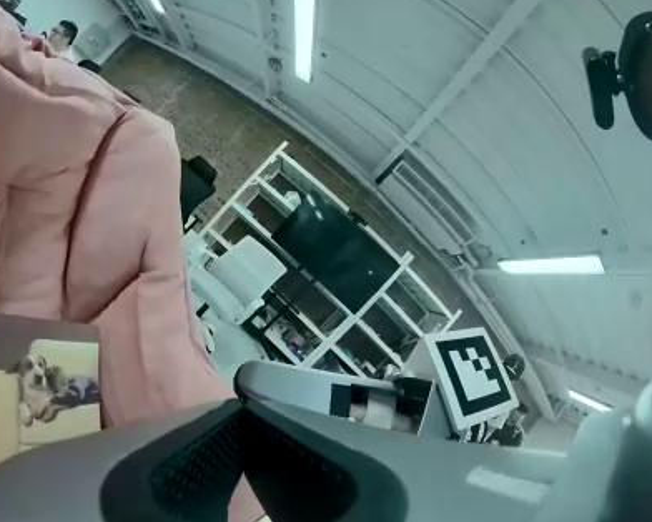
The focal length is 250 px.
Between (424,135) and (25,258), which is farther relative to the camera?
(424,135)

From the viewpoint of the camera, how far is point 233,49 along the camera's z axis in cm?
316.8

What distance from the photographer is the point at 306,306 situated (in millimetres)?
3368

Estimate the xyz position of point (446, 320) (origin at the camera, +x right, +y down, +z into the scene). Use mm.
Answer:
(1580, 725, 3274)

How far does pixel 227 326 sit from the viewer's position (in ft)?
7.914

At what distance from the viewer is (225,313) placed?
4.817 ft

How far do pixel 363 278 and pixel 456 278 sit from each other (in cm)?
186.0

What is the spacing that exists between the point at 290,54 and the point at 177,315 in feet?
11.739

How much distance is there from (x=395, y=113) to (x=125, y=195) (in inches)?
122.58

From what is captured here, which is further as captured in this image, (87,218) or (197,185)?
(197,185)

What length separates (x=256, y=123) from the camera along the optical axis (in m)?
3.658

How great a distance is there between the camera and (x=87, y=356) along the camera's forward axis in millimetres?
212

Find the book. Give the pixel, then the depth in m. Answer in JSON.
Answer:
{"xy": [35, 389], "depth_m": 0.135}

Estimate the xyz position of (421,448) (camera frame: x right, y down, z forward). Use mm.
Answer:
(34, 58, 71)

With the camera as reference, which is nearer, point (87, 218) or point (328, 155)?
point (87, 218)

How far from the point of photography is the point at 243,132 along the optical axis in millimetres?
3609

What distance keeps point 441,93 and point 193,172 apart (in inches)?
97.72

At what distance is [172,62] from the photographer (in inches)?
135.76
